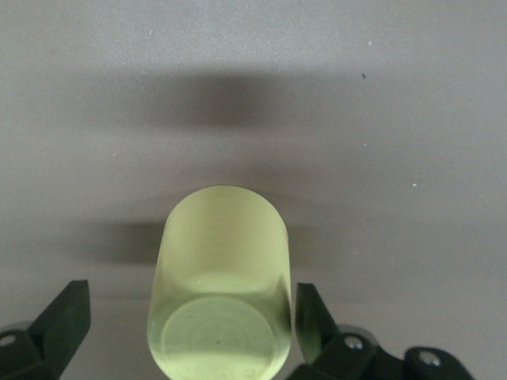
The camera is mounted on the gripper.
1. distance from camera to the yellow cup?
~5.0 inches
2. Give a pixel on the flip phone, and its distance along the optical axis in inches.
I can't spot any flip phone.
